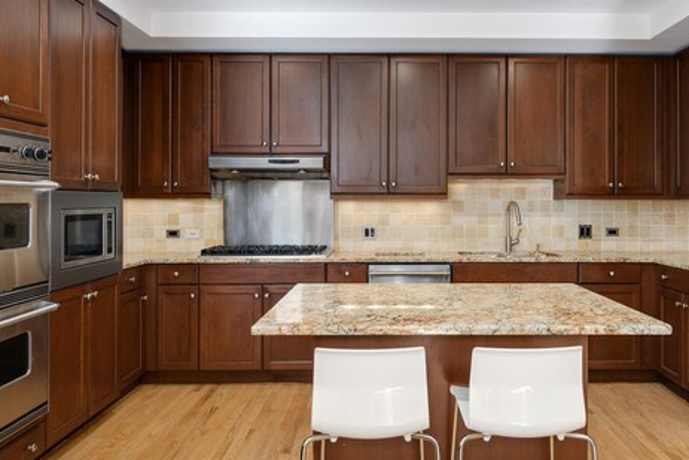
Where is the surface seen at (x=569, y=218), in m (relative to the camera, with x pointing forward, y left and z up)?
(4.38, -1.83, 0.10)

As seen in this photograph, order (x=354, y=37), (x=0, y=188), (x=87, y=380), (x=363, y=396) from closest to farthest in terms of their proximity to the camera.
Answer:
1. (x=363, y=396)
2. (x=0, y=188)
3. (x=87, y=380)
4. (x=354, y=37)

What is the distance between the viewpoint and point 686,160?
3787 mm

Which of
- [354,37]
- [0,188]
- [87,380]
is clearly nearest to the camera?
[0,188]

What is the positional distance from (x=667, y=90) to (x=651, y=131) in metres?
0.33

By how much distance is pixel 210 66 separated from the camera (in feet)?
13.6

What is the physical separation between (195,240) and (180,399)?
131cm

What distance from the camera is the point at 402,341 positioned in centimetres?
201

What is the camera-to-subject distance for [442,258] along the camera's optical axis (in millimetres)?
3920

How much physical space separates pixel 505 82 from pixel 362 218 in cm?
153

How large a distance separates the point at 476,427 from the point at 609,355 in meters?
2.61

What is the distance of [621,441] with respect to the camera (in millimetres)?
2896

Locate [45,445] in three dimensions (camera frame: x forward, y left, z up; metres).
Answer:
(2.82, 1.41, -1.02)

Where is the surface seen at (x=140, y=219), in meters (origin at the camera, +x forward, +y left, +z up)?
(4.59, 1.61, 0.09)

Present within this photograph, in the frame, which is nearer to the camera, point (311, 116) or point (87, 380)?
point (87, 380)

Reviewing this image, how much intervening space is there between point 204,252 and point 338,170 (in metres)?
1.16

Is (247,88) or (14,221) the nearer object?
(14,221)

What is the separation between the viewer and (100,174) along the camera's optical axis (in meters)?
3.24

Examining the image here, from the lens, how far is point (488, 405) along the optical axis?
5.51ft

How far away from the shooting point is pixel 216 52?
415cm

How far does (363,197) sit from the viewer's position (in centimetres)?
420

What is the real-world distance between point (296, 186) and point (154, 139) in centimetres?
111

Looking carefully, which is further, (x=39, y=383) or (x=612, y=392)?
(x=612, y=392)
